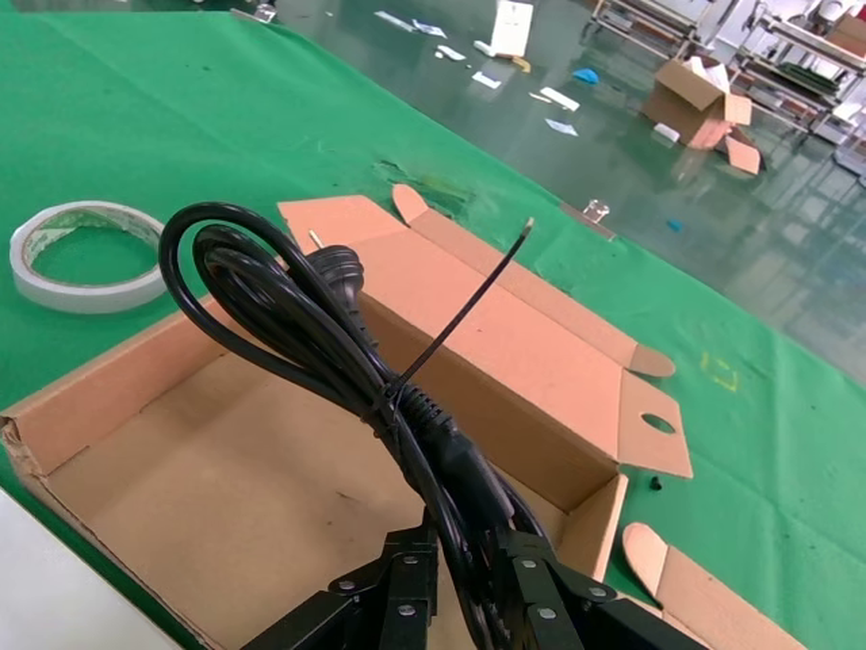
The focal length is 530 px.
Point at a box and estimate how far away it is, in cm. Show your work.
Pixel: (684, 102)
Endpoints: (653, 88), (729, 128)
Size in the image = sqrt((729 - 653)**2 + (128 - 88)**2) = 86 px
True size ~ 60.0 cm
Distance = focal length * true size / size in the image = 530 * 60.0 / 86 = 369.8 cm
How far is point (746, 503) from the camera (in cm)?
39.6
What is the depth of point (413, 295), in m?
0.374
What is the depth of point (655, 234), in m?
2.770
